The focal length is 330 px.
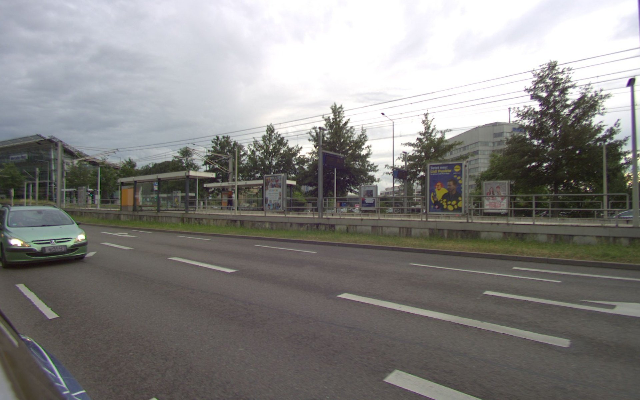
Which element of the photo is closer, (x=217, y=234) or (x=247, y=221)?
(x=217, y=234)

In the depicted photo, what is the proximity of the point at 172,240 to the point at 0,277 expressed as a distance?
7277 mm

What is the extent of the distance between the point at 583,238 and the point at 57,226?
1540 centimetres

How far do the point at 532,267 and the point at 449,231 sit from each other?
4.41 metres

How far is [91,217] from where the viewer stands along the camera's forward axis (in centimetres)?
3090

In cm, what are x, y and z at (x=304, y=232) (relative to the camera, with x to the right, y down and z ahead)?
(-49, 147, 1505)

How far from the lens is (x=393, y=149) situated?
127ft

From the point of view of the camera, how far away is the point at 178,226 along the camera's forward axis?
20474 mm

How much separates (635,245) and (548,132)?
77.5 ft

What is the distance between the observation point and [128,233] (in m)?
19.1

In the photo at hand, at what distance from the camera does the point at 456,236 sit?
1168cm

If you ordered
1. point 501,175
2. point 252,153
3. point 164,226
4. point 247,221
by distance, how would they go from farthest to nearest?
1. point 252,153
2. point 501,175
3. point 164,226
4. point 247,221

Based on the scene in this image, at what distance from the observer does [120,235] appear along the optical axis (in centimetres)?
1760

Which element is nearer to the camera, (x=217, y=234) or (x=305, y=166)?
(x=217, y=234)

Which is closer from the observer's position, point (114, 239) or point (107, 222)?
point (114, 239)

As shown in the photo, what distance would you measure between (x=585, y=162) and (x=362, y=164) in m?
21.1

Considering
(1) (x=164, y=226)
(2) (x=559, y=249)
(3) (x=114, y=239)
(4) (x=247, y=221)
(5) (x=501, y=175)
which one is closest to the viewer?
(2) (x=559, y=249)

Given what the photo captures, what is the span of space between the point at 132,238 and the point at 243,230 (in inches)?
203

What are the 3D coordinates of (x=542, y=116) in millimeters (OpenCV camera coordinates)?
(20450, -7180, 29886)

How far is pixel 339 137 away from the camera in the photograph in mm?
40032

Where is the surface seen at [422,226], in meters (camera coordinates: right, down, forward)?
(4.01, 1.00, 12.41)

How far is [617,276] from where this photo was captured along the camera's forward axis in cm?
643

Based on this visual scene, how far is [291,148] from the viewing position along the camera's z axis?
4818cm
